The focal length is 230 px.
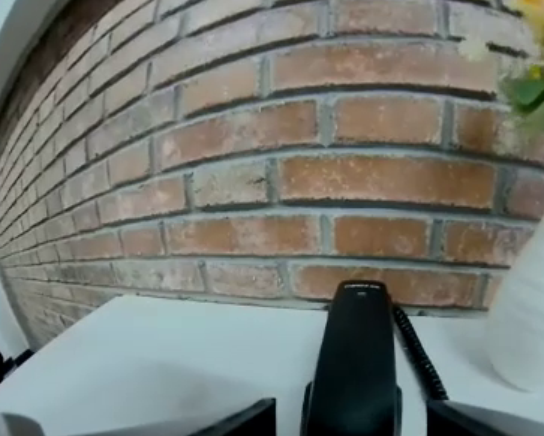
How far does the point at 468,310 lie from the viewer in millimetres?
179

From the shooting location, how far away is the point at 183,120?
0.301m

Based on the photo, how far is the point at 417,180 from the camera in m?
0.196

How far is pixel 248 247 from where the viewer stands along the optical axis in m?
0.289

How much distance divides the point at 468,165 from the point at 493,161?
2.8 centimetres

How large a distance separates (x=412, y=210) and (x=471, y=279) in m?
0.106

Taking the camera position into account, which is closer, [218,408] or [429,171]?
[218,408]

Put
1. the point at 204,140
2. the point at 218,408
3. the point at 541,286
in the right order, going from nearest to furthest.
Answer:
the point at 541,286 < the point at 218,408 < the point at 204,140

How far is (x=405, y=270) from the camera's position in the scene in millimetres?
210

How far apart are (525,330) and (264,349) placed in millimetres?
239

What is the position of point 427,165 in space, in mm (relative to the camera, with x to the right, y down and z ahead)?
(144, -60, 190)

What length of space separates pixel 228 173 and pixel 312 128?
108 millimetres

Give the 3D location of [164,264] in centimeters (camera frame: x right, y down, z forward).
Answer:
(-17.1, 6.4, 36.0)

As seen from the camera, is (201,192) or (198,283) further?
(198,283)

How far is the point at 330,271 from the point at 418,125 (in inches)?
7.12

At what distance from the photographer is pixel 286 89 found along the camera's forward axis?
0.790ft

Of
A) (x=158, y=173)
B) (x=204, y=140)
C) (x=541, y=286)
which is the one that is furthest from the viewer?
(x=158, y=173)

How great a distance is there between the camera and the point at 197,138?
11.64 inches

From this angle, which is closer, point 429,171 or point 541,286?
point 541,286

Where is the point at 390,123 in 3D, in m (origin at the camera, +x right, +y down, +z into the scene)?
(0.106, -0.097, 0.201)

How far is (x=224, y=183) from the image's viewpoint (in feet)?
0.947

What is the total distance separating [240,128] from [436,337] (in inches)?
12.27

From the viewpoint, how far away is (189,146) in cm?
30.2
